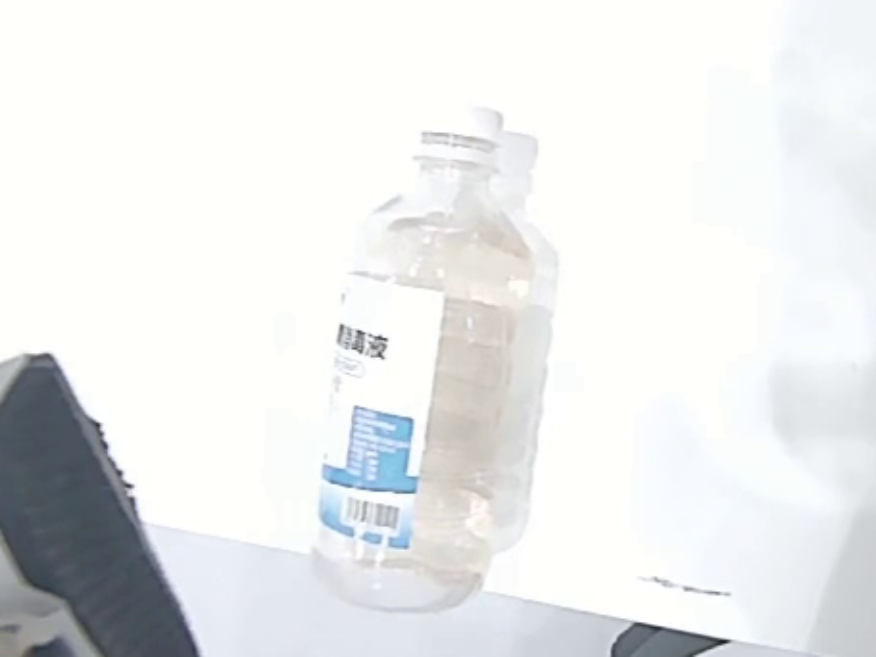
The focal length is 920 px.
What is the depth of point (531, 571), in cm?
37.8
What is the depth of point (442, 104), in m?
0.364
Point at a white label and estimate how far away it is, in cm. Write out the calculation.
Pixel: (383, 323)
Edges: (359, 537), (395, 284)
Apparent size = sqrt((395 - 359)^2 + (537 - 284)^2) = 256 px
Physical size: about 8.8 cm
Depth = focal length * physical size / apparent size = 920 * 8.8 / 256 = 31.6 cm
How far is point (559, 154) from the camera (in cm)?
35.8
